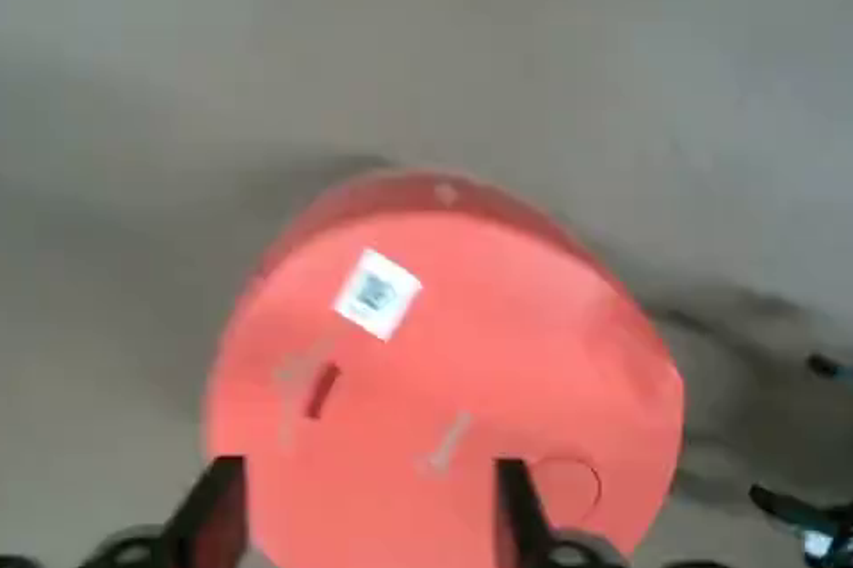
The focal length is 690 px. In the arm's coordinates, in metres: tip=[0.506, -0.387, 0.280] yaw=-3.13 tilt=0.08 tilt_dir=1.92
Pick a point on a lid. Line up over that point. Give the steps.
Lid: pixel (424, 380)
Going straight down, the gripper lands at: (383, 346)
Error right in the image ≈ 0.015 m
Error up in the image ≈ -0.014 m
Image right, in the arm's axes = (cos(yaw), sin(yaw)) = (cos(-3.13), sin(-3.13)) = (-1.000, -0.012)
Image up, in the arm's axes = (-sin(yaw), cos(yaw)) = (0.012, -1.000)
Move = error right * image right + error up * image up = 0.015 * (-1.000, -0.012) + (-0.014) * (0.012, -1.000) = (-0.015, 0.014) m
Target = tip + move = (0.506, -0.387) + (-0.015, 0.014) = (0.491, -0.373) m
Length of the move = sqrt((-0.015)^2 + 0.014^2) = 0.021 m
Already lined up (within 0.02 m)? 0.021 >= 0.02, so no
